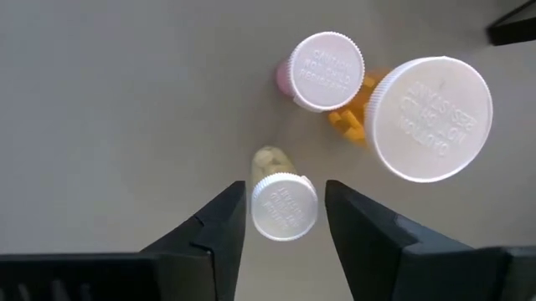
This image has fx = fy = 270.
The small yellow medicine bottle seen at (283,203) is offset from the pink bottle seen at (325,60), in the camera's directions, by 1.3 cm left, 4.9 cm down and 0.9 cm forward.
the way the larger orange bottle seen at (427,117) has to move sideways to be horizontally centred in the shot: left.
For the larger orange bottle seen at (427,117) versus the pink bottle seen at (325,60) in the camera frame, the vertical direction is down.
